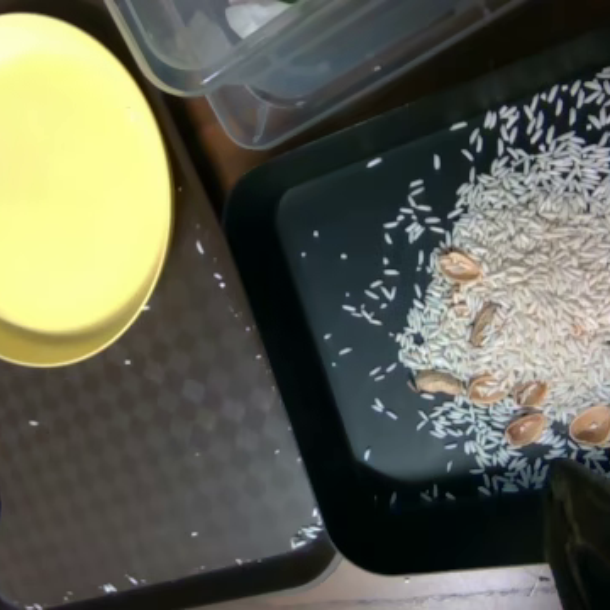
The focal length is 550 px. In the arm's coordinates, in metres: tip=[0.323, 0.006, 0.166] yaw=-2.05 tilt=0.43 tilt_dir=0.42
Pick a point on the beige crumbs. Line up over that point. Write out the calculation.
Beige crumbs: pixel (571, 288)
Spot straight below the gripper: (388, 320)
Gap right in the picture: about 0.074 m
Gap up in the picture: about 0.019 m
Picture right, in the arm's axes = (cos(yaw), sin(yaw)) = (cos(-2.05), sin(-2.05)) = (-0.461, -0.887)
Picture up, in the arm's axes = (-sin(yaw), cos(yaw)) = (0.887, -0.461)
Move = gap right * picture right + gap up * picture up = 0.074 * (-0.461, -0.887) + 0.019 * (0.887, -0.461) = (-0.017, -0.074) m
Goal = tip + move = (0.323, 0.006) + (-0.017, -0.074) = (0.306, -0.068) m
Distance to move = sqrt((-0.017)^2 + (-0.074)^2) = 0.076 m
Lined up already (within 0.02 m)? 0.076 >= 0.02, so no
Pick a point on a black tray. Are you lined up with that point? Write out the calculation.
Black tray: pixel (436, 509)
Spot straight below the gripper: (388, 320)
Gap right in the picture: about 0.027 m
Gap up in the picture: about -0.091 m
Picture right, in the arm's axes = (cos(yaw), sin(yaw)) = (cos(-2.05), sin(-2.05)) = (-0.461, -0.887)
Picture up, in the arm's axes = (-sin(yaw), cos(yaw)) = (0.887, -0.461)
Move = gap right * picture right + gap up * picture up = 0.027 * (-0.461, -0.887) + (-0.091) * (0.887, -0.461) = (-0.093, 0.018) m
Goal = tip + move = (0.323, 0.006) + (-0.093, 0.018) = (0.230, 0.024) m
Distance to move = sqrt((-0.093)^2 + 0.018^2) = 0.095 m
Lined up (within 0.02 m)? 0.095 >= 0.02, so no
